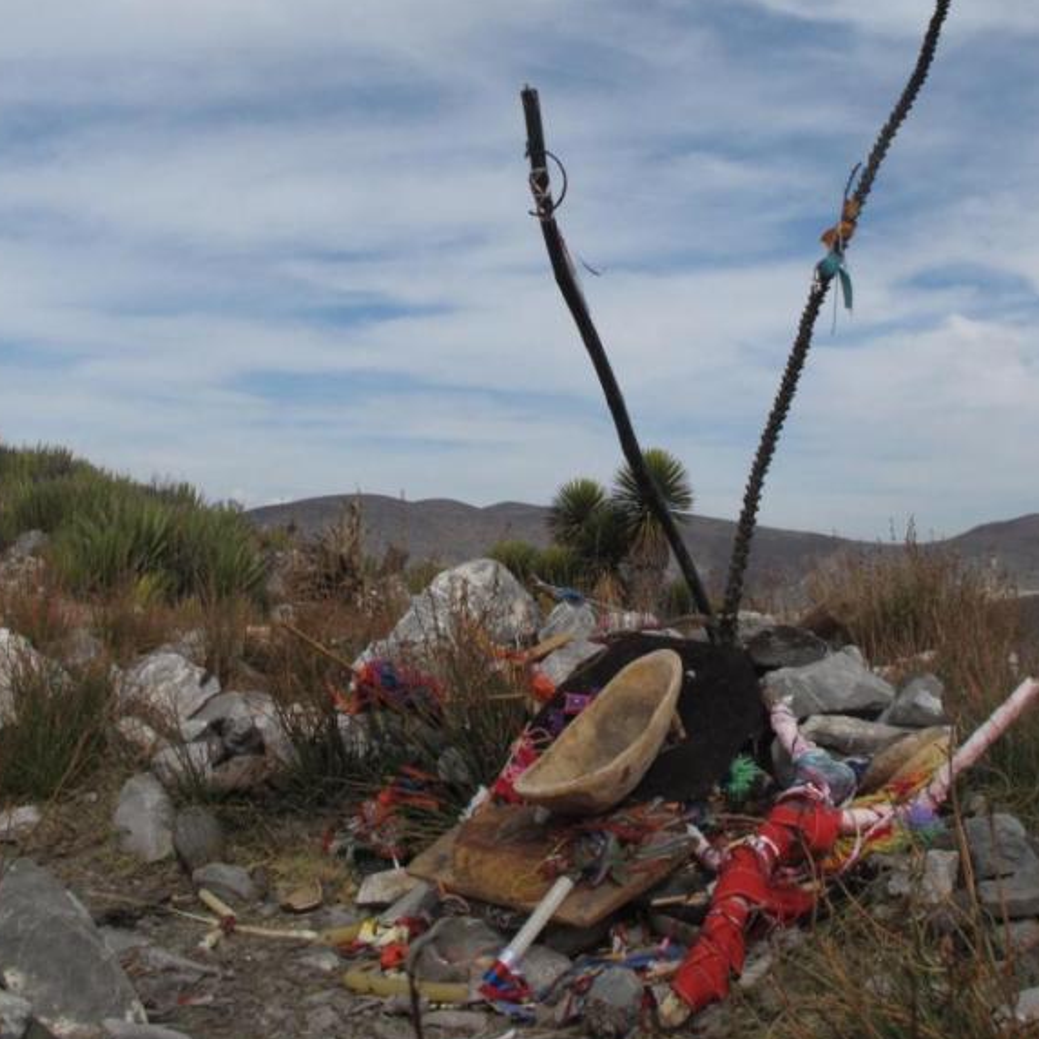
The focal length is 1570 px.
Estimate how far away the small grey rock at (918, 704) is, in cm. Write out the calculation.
Endpoints: (881, 715), (947, 715)
Real size ≈ 26.2 cm
Size in pixels = 947 − 881 = 66 px
Depth = focal length × real size / size in pixels = 1570 × 26.2 / 66 = 623.2 cm
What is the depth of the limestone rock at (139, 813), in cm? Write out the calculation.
Endpoints: (143, 772), (143, 862)
Real size ≈ 36.1 cm
Size in pixels = 862 − 772 = 90 px
Depth = focal length × real size / size in pixels = 1570 × 36.1 / 90 = 629.7 cm
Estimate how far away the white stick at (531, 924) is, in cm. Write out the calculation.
Endpoints: (570, 875), (502, 968)
Real size ≈ 34.5 cm
Size in pixels = √((570 − 502)² + (968 − 875)²) = 115 px
Depth = focal length × real size / size in pixels = 1570 × 34.5 / 115 = 471.0 cm
